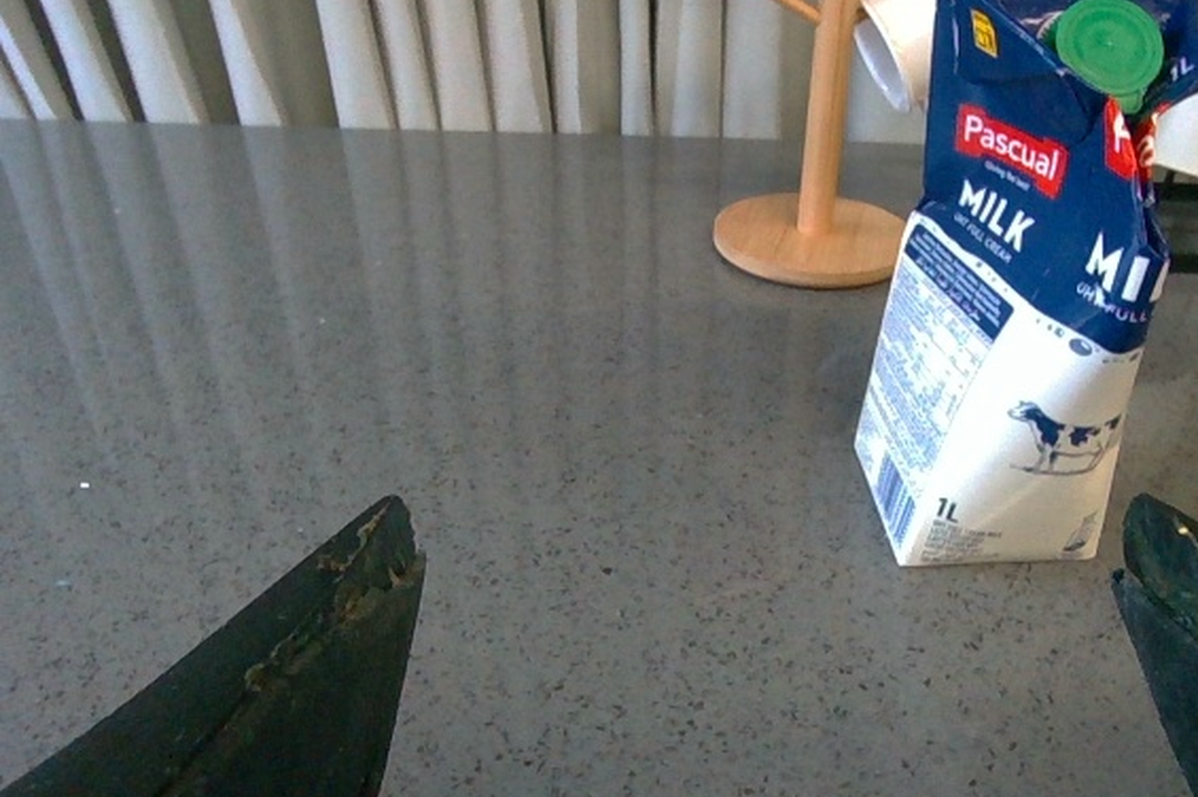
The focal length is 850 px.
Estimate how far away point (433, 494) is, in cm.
33.0
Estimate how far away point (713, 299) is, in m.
0.48
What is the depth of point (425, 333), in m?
0.44
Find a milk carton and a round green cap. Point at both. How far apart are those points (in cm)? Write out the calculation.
Milk carton: at (1033, 253), depth ≈ 25.1 cm
Round green cap: at (1110, 41), depth ≈ 22.9 cm
Difference in the image plane ≈ 5.7 cm
Depth difference = 25.1 - 22.9 = 2.2 cm
Total distance = √(difference in the image plane² + depth difference²) = √(5.7² + 2.2²) = 6.1 cm
